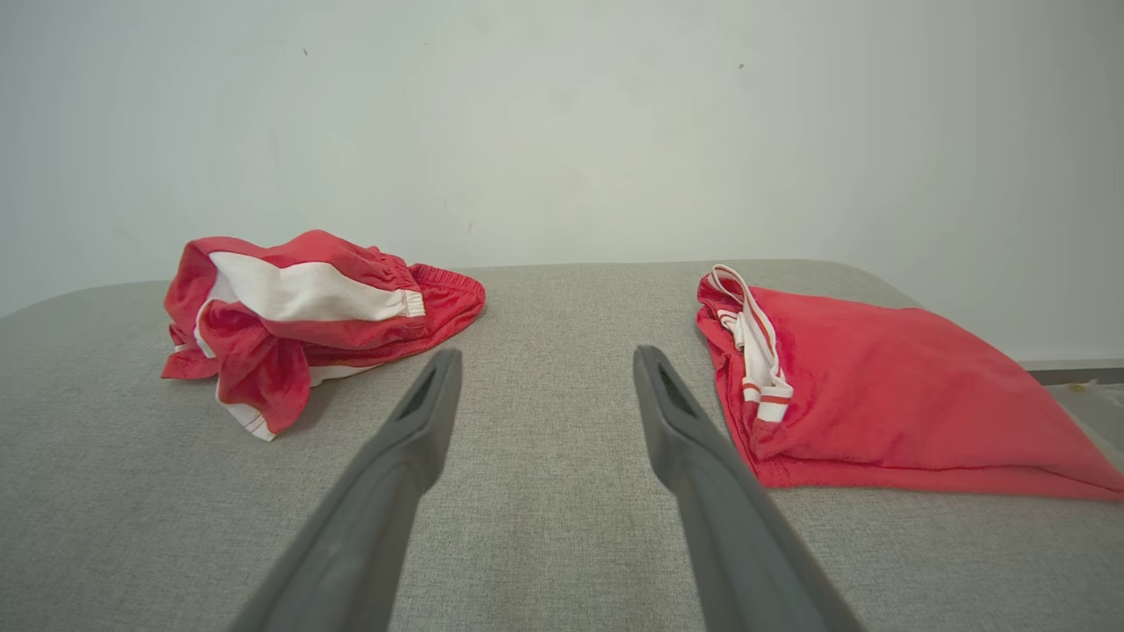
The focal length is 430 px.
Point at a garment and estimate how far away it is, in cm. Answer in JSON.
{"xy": [299, 326], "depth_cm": 23.8}
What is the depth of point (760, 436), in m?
0.214
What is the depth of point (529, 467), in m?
0.235
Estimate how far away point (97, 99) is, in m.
0.567
